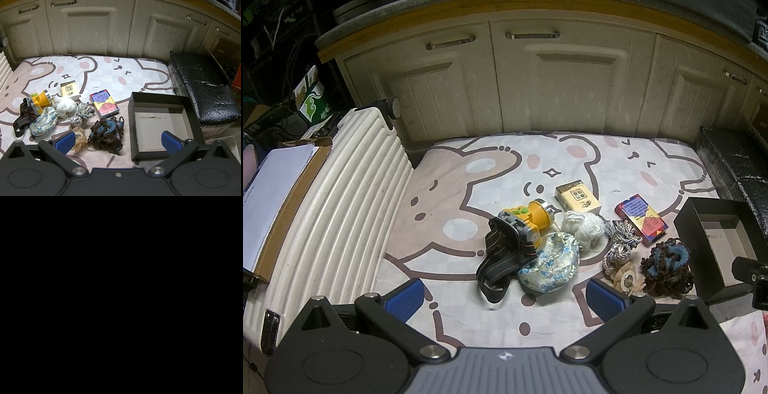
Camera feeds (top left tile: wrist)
measured depth of point x=109, y=139: 12 in
the beige scrunchie at x=80, y=141 range from camera: 12 in
additional distance the yellow packet at x=69, y=90 beyond point x=106, y=148: 4 in
point x=165, y=53 depth from viewpoint: 23 in
camera range to point x=33, y=18: 16 in
direct distance point x=151, y=72–the yellow packet at x=69, y=90: 13 in
point-to-point distance point x=106, y=148–the beige scrunchie at x=80, y=141: 3 in
depth at point x=94, y=14: 17 in
